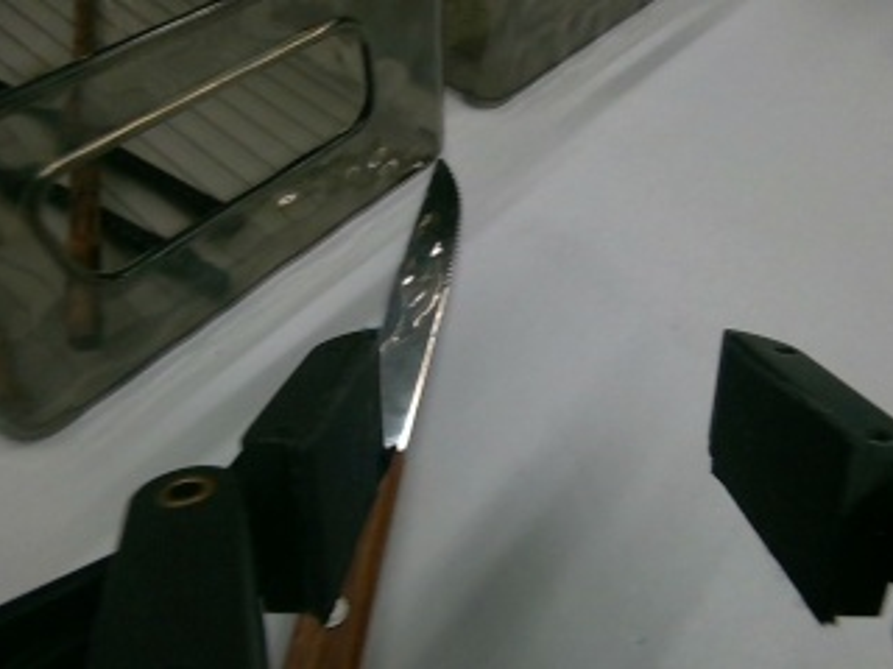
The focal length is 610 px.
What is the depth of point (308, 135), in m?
0.16
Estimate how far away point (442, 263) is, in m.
0.18
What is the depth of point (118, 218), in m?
0.18
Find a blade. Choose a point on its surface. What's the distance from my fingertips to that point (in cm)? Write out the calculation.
Where the fingertips would meet: pixel (548, 374), depth ≈ 11.4 cm
Blade: pixel (408, 333), depth ≈ 16.6 cm
Forward = object depth - fingertip depth = 16.6 - 11.4 = 5.2 cm
Right of the fingertips ≈ -3.4 cm
Down from the fingertips ≈ -0.8 cm
Straight-line distance = √(forward² + right² + down²) = √(5.2² + (-3.4)² + (-0.8)²) = 6.3 cm
